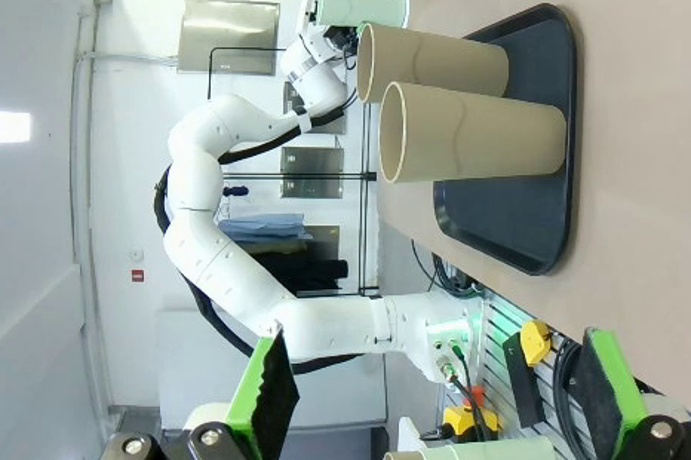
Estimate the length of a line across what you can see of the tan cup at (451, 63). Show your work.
Actual size ≈ 16.8 cm
Edge pixels: (358, 63), (507, 63)
Apparent size = 507 - 358 = 149 px
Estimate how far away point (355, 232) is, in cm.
445.3
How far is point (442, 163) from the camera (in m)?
0.44
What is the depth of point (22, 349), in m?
2.56
